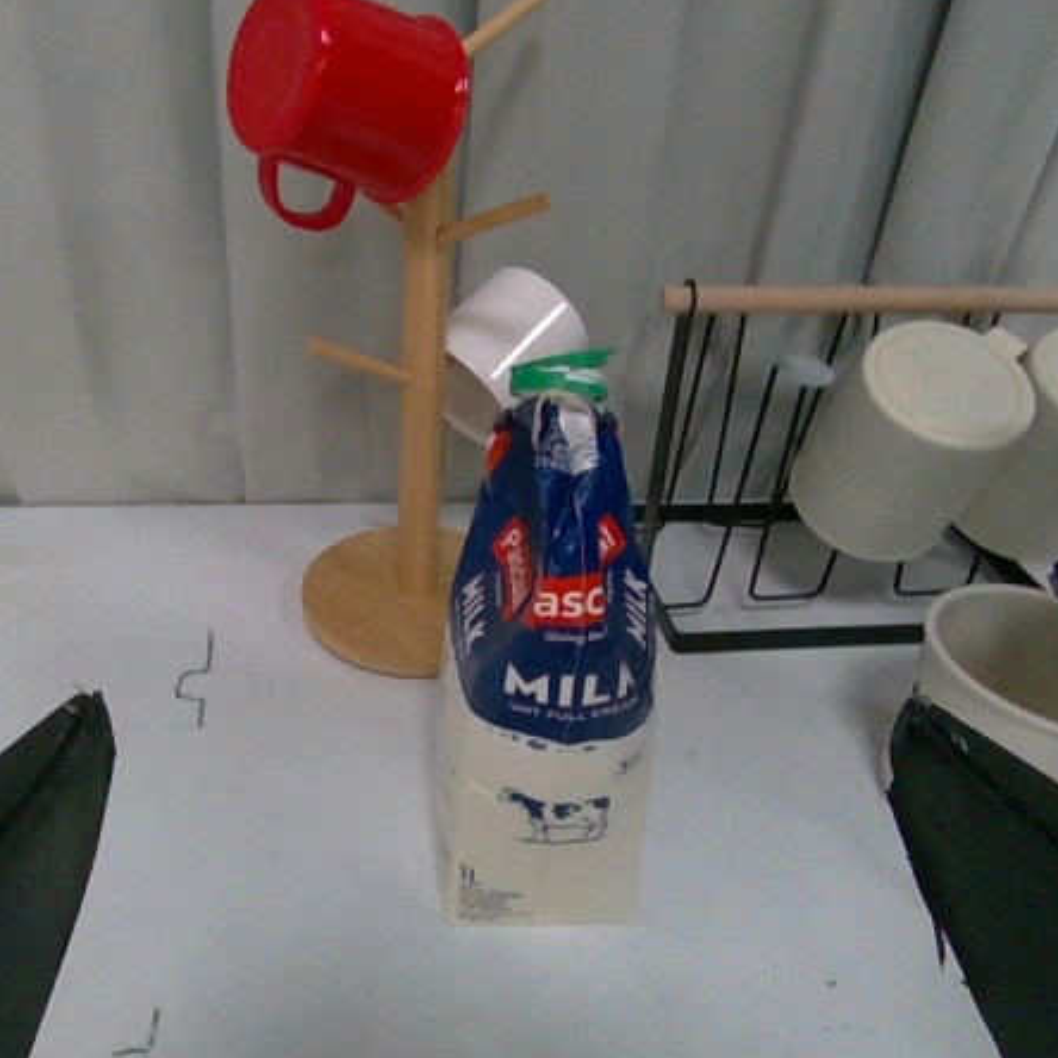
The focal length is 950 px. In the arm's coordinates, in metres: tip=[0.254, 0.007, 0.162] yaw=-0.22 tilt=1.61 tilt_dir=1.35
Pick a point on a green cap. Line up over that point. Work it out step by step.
Green cap: at (570, 370)
Spot straight below the gripper: below the picture
Offset right in the picture ~ 0.045 m
Offset up in the picture ~ 0.198 m
Picture right, in the arm's axes = (cos(yaw), sin(yaw)) = (cos(-0.22), sin(-0.22)) = (0.976, -0.218)
Picture up, in the arm's axes = (-sin(yaw), cos(yaw)) = (0.218, 0.976)
Move = offset right * picture right + offset up * picture up = 0.045 * (0.976, -0.218) + 0.198 * (0.218, 0.976) = (0.087, 0.183) m
Goal = tip + move = (0.254, 0.007) + (0.087, 0.183) = (0.341, 0.190) m
Distance to move = sqrt(0.087**2 + 0.183**2) = 0.203 m
Lined up already (within 0.02 m)? 0.203 >= 0.02, so no
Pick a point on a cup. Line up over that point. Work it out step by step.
Cup: at (346, 84)
Spot straight below the gripper: below the picture
Offset right in the picture ~ -0.029 m
Offset up in the picture ~ 0.290 m
Picture right, in the arm's axes = (cos(yaw), sin(yaw)) = (cos(-0.22), sin(-0.22)) = (0.976, -0.218)
Picture up, in the arm's axes = (-sin(yaw), cos(yaw)) = (0.218, 0.976)
Move = offset right * picture right + offset up * picture up = -0.029 * (0.976, -0.218) + 0.290 * (0.218, 0.976) = (0.035, 0.289) m
Goal = tip + move = (0.254, 0.007) + (0.035, 0.289) = (0.289, 0.296) m
Distance to move = sqrt(0.035**2 + 0.289**2) = 0.291 m
Lined up already (within 0.02 m)? 0.291 >= 0.02, so no
